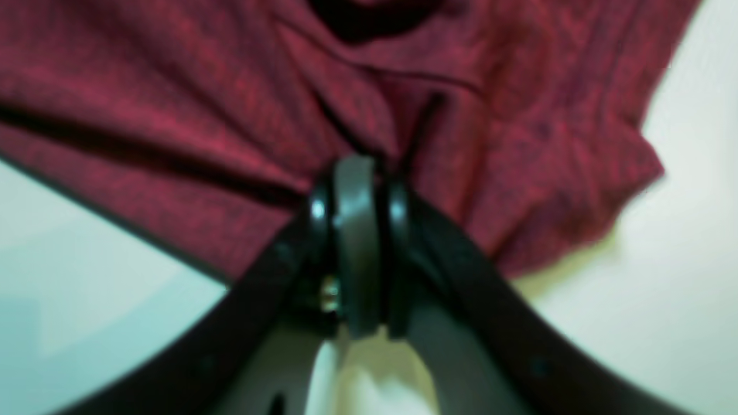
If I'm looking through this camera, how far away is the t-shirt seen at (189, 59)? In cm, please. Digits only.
10.8

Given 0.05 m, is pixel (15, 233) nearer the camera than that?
no

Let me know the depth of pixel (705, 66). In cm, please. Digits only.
14.0

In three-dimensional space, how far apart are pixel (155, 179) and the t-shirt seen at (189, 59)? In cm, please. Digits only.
3.2

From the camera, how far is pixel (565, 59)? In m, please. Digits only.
0.133

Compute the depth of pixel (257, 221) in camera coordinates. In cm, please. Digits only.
11.0

